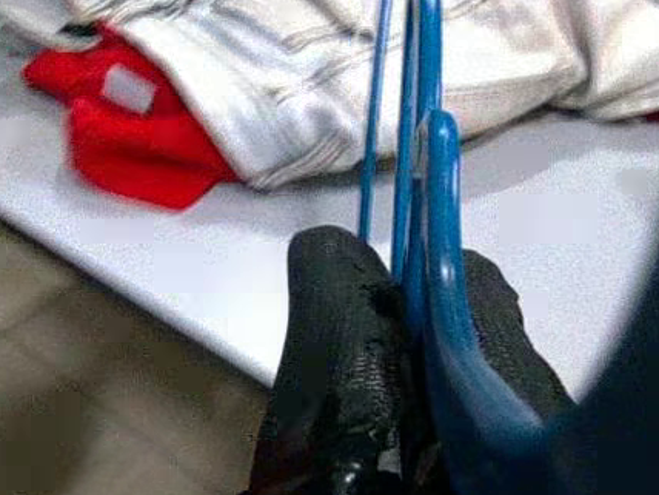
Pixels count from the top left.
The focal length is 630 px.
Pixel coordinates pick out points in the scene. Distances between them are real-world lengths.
The distance separating the point at (227, 22) and the point at (488, 324) is roughly 301 mm.
Relative to the camera, the point at (644, 13) is deeper than the point at (110, 133) by 98 mm.
Of the point at (488, 324) and the point at (80, 205), the camera is closer to the point at (488, 324).
Between the point at (227, 22) and the point at (356, 278), the lens is nearest to the point at (356, 278).
